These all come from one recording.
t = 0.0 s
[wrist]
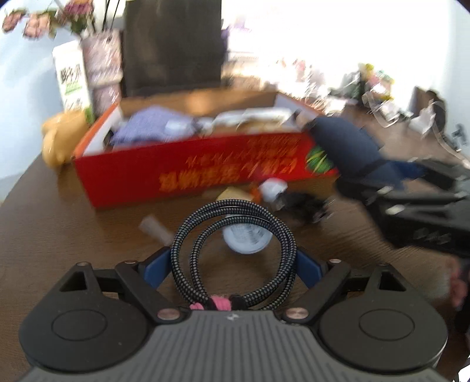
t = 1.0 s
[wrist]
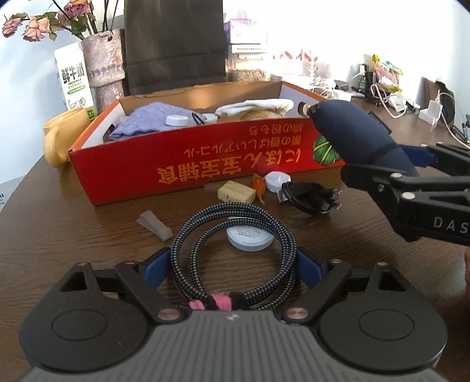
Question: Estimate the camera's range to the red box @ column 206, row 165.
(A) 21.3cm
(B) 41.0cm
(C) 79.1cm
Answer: (A)

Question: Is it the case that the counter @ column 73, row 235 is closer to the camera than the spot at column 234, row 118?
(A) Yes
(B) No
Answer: (A)

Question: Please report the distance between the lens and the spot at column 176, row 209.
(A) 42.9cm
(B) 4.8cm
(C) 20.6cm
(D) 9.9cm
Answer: (C)

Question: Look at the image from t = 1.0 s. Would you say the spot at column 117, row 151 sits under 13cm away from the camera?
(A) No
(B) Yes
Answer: (A)

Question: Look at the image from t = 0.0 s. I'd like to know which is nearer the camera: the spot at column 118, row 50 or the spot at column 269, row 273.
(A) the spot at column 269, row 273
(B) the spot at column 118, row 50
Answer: (A)

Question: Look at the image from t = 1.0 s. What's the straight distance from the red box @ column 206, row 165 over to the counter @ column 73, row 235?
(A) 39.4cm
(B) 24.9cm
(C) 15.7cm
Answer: (C)

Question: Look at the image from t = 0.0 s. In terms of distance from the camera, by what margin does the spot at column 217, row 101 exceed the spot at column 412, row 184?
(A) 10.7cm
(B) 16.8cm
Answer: (A)

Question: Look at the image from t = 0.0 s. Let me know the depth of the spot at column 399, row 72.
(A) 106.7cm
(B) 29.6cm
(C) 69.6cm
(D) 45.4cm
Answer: (C)

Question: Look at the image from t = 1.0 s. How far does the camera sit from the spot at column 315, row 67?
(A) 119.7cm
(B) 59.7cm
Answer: (B)

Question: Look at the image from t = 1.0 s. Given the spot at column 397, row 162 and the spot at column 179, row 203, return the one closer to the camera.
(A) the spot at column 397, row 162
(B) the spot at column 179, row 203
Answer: (A)

